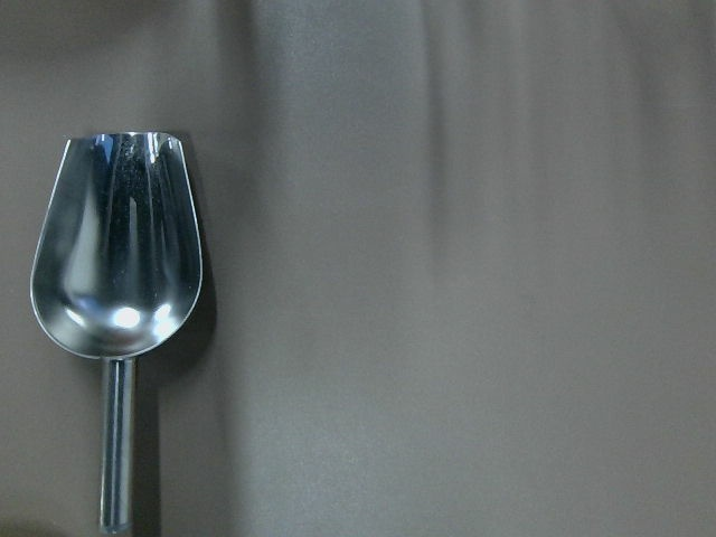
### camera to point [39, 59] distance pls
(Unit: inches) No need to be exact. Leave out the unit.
13

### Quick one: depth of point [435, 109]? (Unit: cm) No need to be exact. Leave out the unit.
35

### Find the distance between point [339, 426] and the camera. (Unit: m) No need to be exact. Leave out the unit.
0.35

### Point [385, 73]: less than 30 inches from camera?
yes

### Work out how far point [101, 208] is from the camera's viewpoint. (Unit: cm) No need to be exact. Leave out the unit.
31

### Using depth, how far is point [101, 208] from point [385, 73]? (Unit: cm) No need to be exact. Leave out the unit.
20

